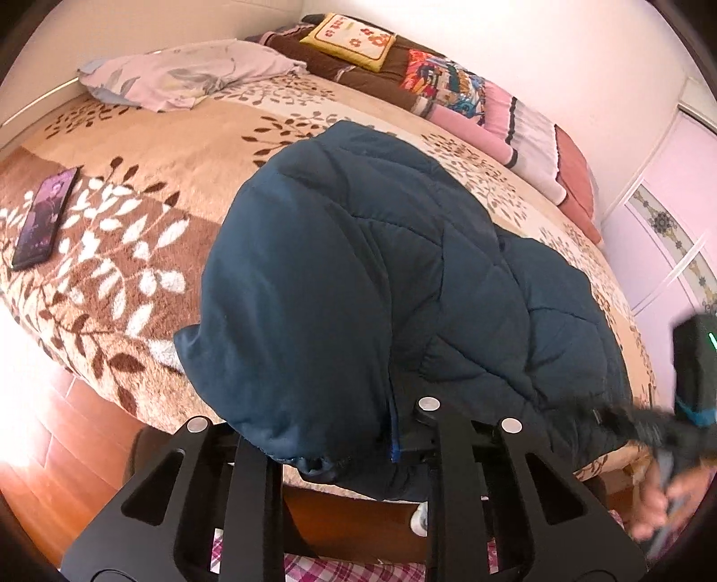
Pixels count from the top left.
**Question:** Range to pixel column 296, row 422 (millimeters)? Tell me briefly.
**Answer:** 65 millimeters from the camera.

**Question:** Checking: how far is pixel column 153, row 434 from my camera right now (millimeters)? Answer in a sentence.
**Answer:** Pixel column 153, row 434 sits about 122 millimeters away.

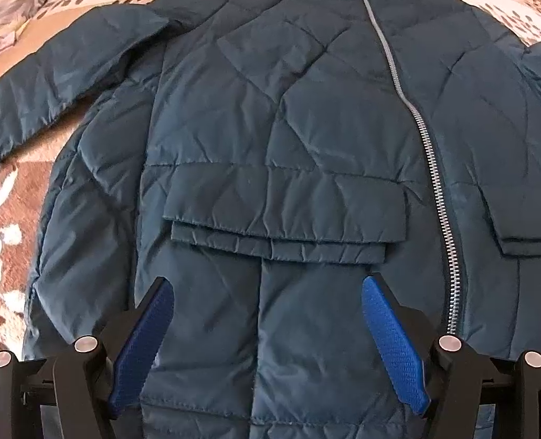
**Question:** Range to pixel column 133, row 182 (millimeters)? Tell me briefly.
**Answer:** 205 millimeters from the camera.

**Question:** Checking: how far is pixel column 290, row 1 from my camera right now (millimeters)? Answer in a sentence.
**Answer:** Pixel column 290, row 1 sits about 331 millimeters away.

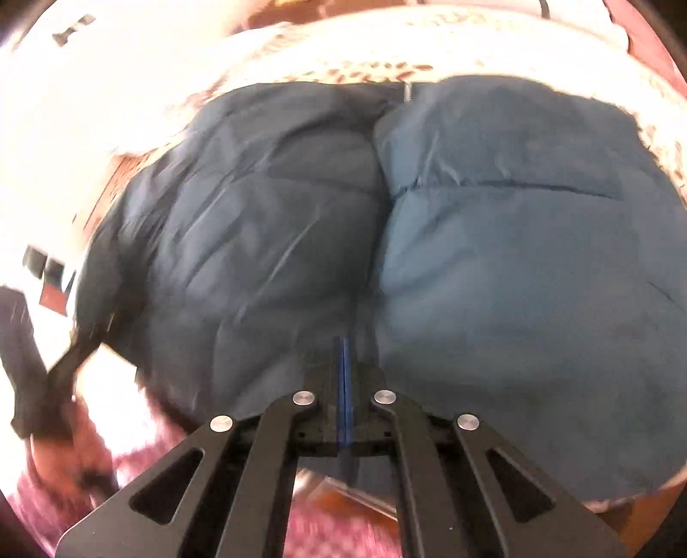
**Question:** Range to pixel column 423, row 426 (millimeters)? Tell me briefly.
**Answer:** 63 millimeters from the camera.

**Question:** Checking: how far is pixel column 141, row 326 from my camera right now (millimeters)? Answer in a sentence.
**Answer:** Pixel column 141, row 326 sits about 161 millimeters away.

